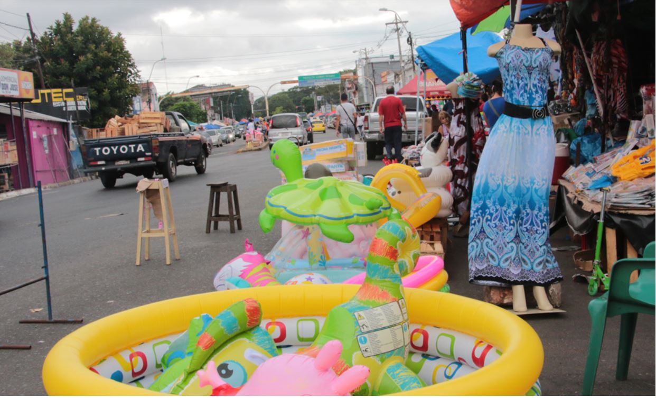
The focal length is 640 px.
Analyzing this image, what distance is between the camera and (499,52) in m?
4.80

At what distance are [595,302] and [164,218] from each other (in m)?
5.49

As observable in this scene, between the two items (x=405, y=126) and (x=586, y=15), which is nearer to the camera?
(x=586, y=15)

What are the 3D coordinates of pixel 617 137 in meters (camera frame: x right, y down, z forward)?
(3.09, -0.65, 6.82)

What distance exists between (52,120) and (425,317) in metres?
28.2

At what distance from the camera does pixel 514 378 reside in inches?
86.3

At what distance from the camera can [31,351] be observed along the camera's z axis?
16.3 ft

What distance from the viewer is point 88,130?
1224 inches

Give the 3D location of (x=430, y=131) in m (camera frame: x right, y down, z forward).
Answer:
(2.50, -1.65, 15.58)

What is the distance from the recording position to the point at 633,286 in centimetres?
311

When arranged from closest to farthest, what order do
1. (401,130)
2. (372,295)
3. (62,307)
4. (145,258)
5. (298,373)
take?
(298,373) → (372,295) → (62,307) → (145,258) → (401,130)

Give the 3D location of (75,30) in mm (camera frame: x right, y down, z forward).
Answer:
(-13462, -8965, 34125)

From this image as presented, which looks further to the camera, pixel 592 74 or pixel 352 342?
pixel 592 74

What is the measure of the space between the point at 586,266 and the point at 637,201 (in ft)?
3.95

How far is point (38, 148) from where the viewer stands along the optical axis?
26.5 meters

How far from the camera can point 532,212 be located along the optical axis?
15.7 ft

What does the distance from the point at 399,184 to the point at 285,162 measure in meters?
1.79

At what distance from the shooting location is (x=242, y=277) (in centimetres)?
478

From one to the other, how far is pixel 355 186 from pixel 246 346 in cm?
235

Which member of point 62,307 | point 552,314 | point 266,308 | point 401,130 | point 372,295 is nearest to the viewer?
point 372,295

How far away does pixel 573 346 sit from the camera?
4250mm

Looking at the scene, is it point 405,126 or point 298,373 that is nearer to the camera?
point 298,373

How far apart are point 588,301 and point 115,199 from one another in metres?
12.5
